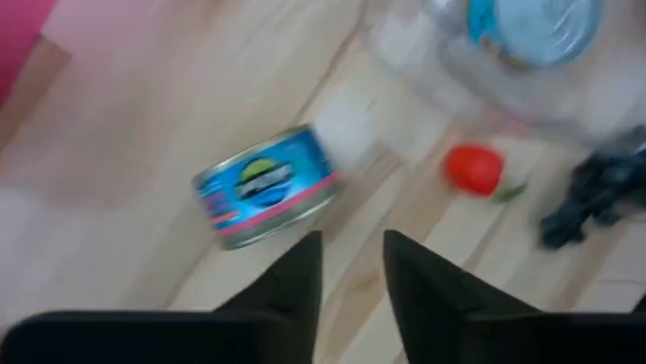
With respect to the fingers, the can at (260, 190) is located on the left.
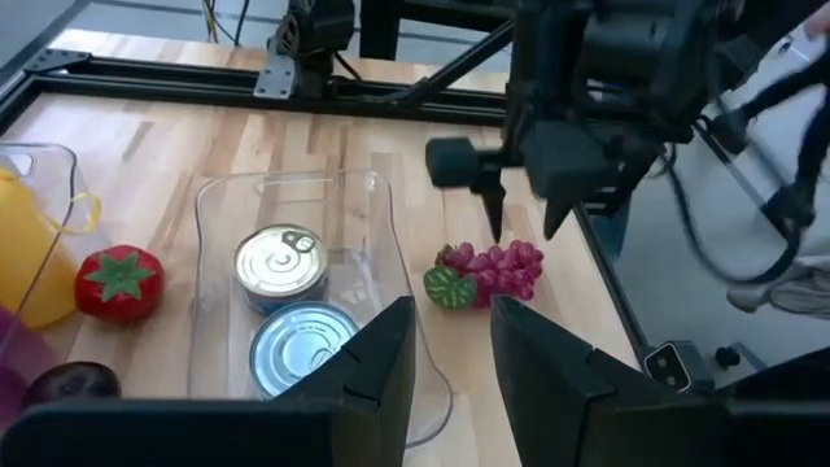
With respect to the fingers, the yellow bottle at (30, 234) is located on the left.
